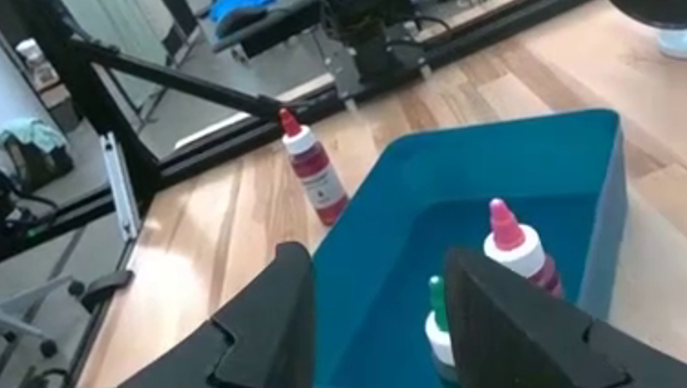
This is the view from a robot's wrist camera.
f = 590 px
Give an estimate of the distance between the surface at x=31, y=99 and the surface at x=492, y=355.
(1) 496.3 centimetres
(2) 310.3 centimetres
(1) 496.3 centimetres

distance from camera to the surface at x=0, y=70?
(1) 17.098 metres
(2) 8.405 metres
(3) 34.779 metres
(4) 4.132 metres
(4) 4.132 metres

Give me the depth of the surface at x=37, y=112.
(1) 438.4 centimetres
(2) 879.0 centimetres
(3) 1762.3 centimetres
(1) 438.4 centimetres

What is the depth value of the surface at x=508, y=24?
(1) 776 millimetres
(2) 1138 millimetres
(1) 776 millimetres

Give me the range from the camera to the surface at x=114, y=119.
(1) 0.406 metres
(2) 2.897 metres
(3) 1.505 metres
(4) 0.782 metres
(4) 0.782 metres

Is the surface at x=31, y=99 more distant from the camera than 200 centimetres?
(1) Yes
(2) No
(1) Yes

